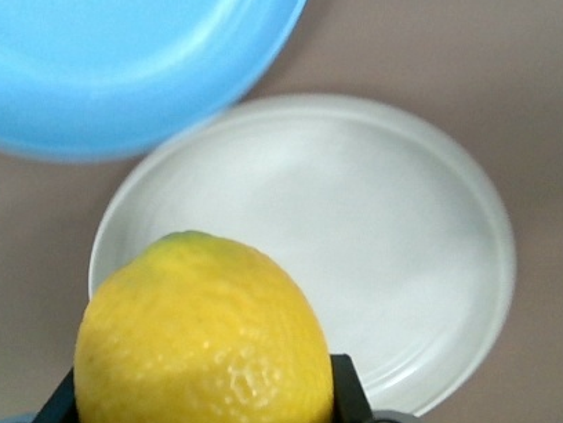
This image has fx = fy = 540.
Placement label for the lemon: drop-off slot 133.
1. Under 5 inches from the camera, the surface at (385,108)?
No
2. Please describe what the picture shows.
The picture shows a yellow lemon held by a dark gripper above a white plate, with part of a blue plate visible at the upper left, on a brownish surface.
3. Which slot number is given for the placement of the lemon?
The slot number given for the lemon is 133.
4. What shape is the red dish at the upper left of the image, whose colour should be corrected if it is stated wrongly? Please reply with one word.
Blue
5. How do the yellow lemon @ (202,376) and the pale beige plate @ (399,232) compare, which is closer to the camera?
The yellow lemon
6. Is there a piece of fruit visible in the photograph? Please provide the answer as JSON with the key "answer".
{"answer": "yes"}
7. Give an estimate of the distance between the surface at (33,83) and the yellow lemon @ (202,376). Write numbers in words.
Seven inches
